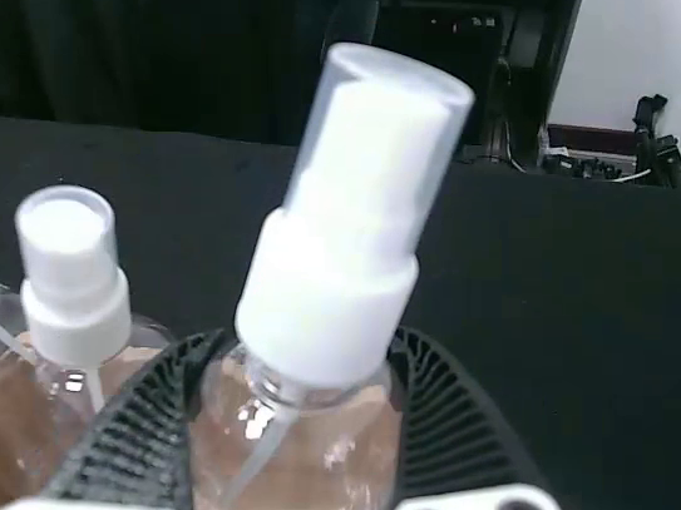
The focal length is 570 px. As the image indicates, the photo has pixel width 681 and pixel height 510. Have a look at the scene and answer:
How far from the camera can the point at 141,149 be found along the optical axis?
38.2 cm

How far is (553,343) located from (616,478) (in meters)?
0.07

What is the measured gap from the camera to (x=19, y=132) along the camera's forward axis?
1.331ft

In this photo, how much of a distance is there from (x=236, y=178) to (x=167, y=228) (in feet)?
0.18

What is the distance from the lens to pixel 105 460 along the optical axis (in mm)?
87

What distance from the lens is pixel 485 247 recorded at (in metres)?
0.33

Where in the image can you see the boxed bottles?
[67,298]

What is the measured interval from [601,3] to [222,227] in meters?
1.57

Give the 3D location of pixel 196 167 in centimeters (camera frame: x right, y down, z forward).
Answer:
(-9.3, -5.7, 36.5)

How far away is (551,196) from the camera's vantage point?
357 mm

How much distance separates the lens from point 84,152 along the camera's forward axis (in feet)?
1.26

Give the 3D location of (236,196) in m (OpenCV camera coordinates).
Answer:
(-0.063, -0.036, 0.344)

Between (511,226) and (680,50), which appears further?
(680,50)

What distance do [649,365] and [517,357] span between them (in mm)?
60

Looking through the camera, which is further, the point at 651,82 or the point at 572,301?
the point at 651,82

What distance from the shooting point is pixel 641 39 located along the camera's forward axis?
1.49 meters

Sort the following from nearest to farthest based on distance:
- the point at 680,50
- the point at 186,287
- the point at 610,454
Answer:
1. the point at 610,454
2. the point at 186,287
3. the point at 680,50

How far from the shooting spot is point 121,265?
30.7cm
